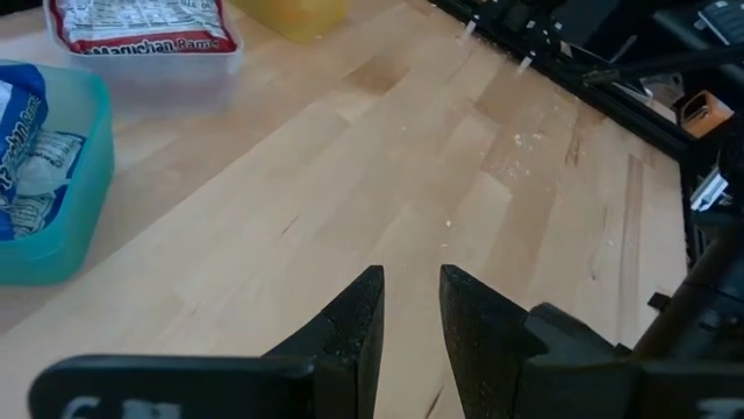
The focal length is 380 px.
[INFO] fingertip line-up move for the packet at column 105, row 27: Left 21.0 cm, then up 9.0 cm
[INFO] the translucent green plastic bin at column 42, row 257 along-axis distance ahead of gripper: 8.4 cm
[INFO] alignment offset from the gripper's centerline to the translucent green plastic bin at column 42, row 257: Left 19.1 cm, then down 3.6 cm
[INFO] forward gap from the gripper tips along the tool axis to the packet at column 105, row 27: 20.6 cm
